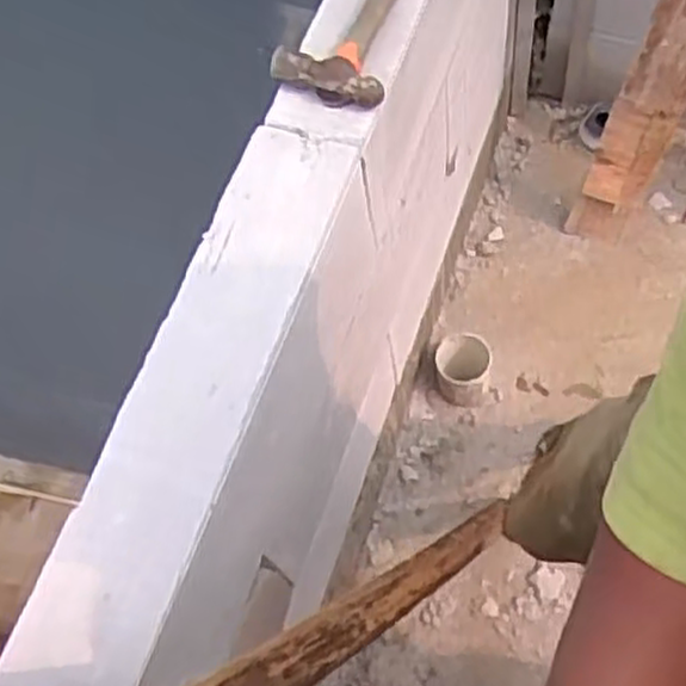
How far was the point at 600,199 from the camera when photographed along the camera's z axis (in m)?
1.661

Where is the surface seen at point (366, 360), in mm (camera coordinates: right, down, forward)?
(30, 21, 1101)

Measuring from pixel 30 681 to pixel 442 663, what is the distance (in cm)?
86.6

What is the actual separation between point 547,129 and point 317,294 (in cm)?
118.0

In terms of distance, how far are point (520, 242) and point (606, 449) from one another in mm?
1100

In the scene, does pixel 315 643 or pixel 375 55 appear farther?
pixel 375 55

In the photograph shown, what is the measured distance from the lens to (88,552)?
0.713m

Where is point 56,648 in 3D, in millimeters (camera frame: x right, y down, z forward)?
(-201, 215, 678)

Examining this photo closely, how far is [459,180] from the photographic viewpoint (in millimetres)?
1375

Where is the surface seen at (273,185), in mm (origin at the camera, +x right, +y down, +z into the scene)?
(-62, -143, 816)

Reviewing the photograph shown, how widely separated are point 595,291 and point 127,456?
1.160 meters

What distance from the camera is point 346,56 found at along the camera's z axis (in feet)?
2.822

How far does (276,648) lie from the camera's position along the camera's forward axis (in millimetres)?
670

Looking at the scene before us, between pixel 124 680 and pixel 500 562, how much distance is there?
2.885ft

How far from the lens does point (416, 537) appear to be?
150.3cm

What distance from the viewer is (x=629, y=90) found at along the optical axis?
1404 millimetres

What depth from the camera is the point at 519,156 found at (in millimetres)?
1809

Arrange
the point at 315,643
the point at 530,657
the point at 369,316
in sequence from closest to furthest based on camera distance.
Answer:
the point at 315,643, the point at 369,316, the point at 530,657

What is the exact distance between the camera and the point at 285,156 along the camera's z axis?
83.2 cm

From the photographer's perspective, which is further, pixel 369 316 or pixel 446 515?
pixel 446 515

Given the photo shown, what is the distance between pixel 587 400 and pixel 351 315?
73.7 centimetres

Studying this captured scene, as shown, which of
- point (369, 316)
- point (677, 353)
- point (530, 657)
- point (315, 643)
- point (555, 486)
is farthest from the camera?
point (530, 657)

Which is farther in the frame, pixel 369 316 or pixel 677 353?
pixel 369 316
